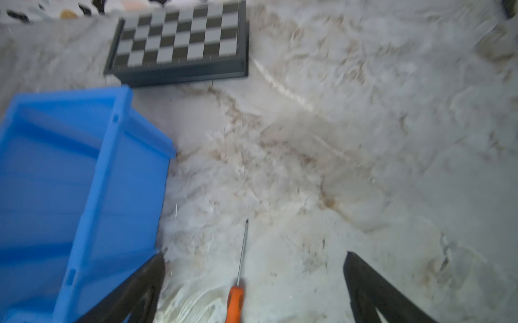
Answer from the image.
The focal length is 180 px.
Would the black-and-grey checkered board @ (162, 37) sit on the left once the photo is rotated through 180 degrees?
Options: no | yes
no
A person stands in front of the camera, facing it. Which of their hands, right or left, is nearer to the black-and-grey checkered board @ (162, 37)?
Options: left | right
right
